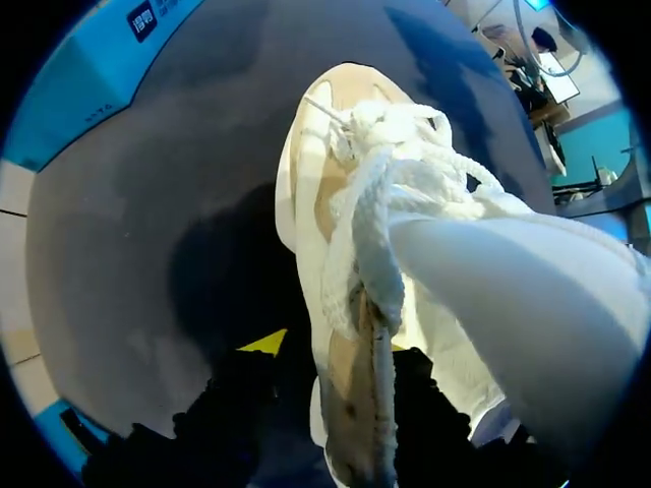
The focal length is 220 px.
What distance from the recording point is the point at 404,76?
16.5 centimetres

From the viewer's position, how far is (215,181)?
13.3 cm

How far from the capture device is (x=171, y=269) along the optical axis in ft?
0.41

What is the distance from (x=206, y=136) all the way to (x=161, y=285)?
11.8 centimetres

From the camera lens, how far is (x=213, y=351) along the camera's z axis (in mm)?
128

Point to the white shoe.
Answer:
(407, 202)

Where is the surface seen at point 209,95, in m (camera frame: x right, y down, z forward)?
(-0.101, -0.136, 0.133)

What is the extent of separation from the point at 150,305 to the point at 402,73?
0.32 meters

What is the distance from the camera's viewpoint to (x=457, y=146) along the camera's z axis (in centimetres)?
16.8

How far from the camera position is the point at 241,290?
13.4 cm

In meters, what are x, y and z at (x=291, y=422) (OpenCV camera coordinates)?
(-0.026, 0.142, 0.132)

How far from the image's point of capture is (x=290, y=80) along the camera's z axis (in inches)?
5.71

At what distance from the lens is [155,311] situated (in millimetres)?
121

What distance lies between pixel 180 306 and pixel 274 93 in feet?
0.60

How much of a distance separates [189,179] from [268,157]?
2.41 inches
